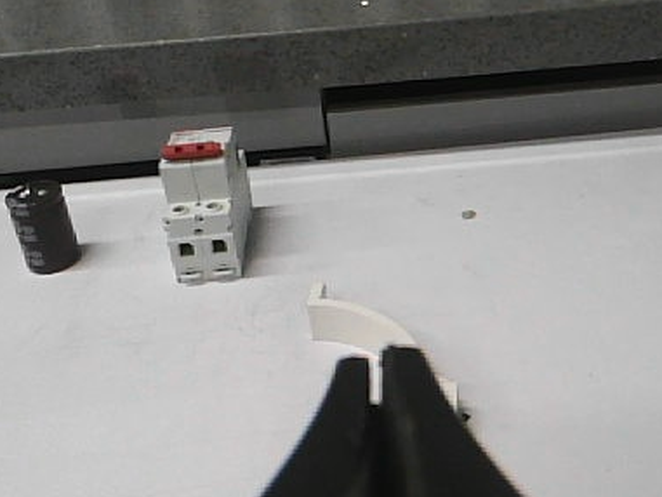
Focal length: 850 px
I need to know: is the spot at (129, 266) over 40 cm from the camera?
Yes.
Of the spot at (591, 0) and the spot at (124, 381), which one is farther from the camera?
The spot at (591, 0).
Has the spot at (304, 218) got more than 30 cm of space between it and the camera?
Yes.
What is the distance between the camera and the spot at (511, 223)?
Approx. 49.0 cm.
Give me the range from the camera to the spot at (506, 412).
Approx. 36.5 cm.
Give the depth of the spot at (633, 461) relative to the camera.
Approx. 33.5 cm.
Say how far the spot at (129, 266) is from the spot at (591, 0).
Approx. 32.4 cm.
